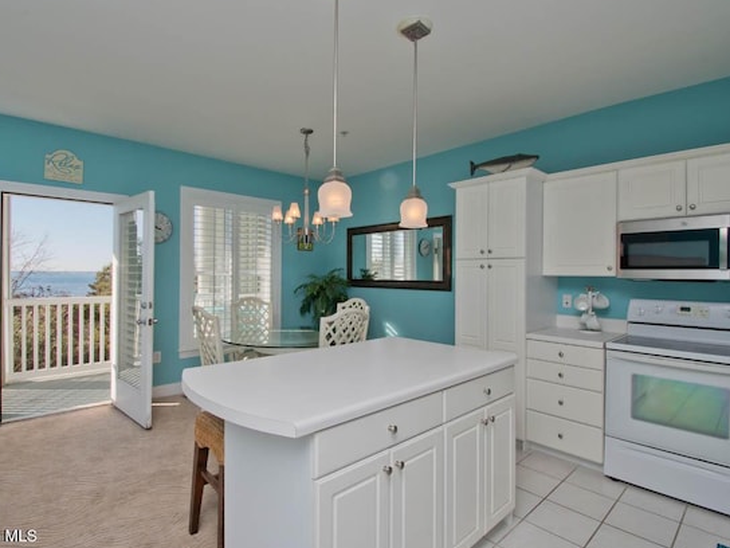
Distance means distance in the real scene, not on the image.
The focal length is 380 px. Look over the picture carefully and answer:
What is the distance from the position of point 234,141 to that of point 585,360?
138 inches

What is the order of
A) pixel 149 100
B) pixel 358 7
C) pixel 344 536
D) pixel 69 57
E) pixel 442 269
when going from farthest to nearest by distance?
pixel 442 269
pixel 149 100
pixel 69 57
pixel 358 7
pixel 344 536

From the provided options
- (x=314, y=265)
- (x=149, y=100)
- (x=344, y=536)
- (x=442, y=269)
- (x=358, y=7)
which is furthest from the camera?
(x=314, y=265)

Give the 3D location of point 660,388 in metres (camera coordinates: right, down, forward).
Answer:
(1.76, 0.69, 2.40)

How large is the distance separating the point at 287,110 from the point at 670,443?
3377 millimetres

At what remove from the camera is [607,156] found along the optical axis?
307 centimetres

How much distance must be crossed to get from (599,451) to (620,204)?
167cm

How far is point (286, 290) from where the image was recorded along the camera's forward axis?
4936 mm

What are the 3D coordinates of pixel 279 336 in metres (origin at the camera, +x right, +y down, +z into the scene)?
(-0.79, 0.58, 3.50)

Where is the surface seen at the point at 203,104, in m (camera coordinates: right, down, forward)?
(-1.24, -1.30, 2.86)

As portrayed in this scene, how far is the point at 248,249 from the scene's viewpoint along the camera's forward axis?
4.56 m

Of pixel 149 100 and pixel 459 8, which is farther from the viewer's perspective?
pixel 149 100

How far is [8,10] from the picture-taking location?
5.88ft

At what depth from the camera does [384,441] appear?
1.32 metres

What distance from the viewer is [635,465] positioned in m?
2.46

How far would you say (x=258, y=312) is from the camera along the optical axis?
4.19 metres

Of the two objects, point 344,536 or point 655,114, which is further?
point 655,114

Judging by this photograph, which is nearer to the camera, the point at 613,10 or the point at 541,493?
the point at 613,10

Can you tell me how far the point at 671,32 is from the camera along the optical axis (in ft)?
7.02

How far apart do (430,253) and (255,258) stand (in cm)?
208

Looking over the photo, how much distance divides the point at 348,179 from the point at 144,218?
8.98ft

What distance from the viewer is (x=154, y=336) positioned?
12.5 ft

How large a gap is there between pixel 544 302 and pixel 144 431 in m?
3.45
